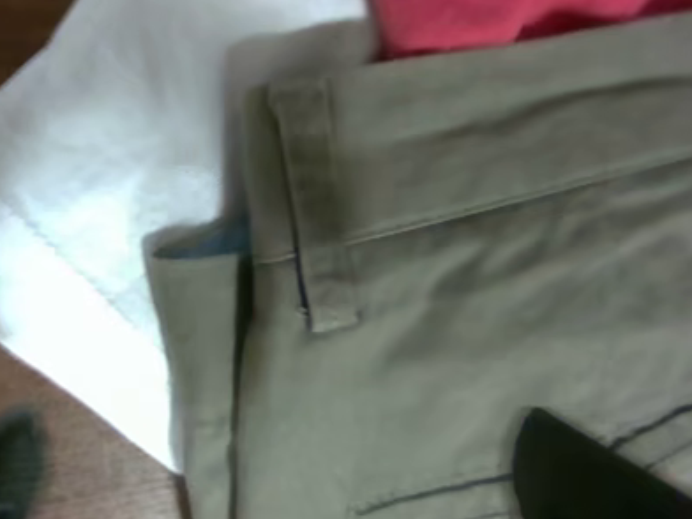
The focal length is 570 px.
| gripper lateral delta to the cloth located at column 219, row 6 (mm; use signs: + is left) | 12 |
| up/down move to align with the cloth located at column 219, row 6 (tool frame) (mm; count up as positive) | 63 |
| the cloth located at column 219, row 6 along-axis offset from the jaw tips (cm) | 5.4 |
